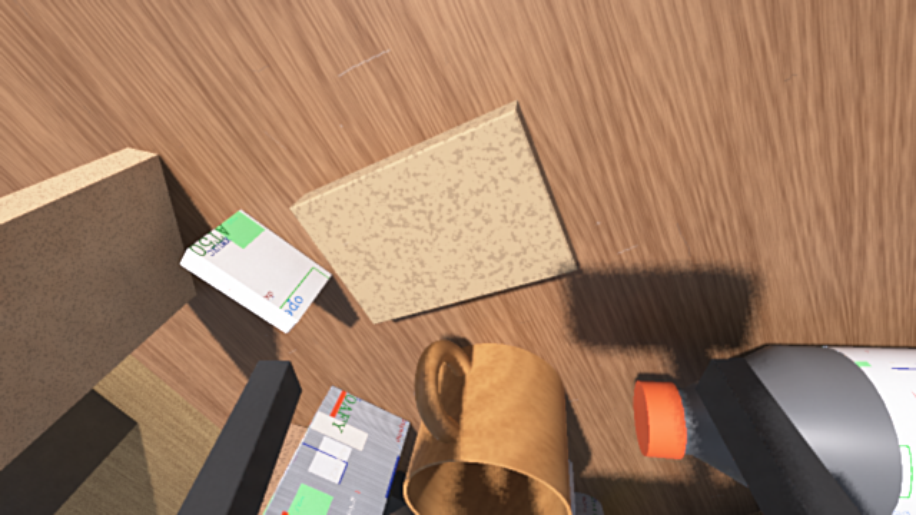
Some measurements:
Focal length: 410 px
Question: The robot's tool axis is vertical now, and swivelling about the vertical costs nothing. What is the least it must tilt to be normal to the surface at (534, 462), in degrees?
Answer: 90

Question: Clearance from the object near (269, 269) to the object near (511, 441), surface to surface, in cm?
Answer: 5.4

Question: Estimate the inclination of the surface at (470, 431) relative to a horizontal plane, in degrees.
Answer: 90

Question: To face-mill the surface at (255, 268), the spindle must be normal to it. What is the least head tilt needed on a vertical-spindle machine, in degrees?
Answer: 90

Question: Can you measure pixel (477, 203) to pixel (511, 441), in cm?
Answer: 9.6

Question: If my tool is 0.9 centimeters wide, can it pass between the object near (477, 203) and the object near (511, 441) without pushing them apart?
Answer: Yep.

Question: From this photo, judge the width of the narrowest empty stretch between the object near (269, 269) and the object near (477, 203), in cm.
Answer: 1.5

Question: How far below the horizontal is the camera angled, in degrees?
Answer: 55

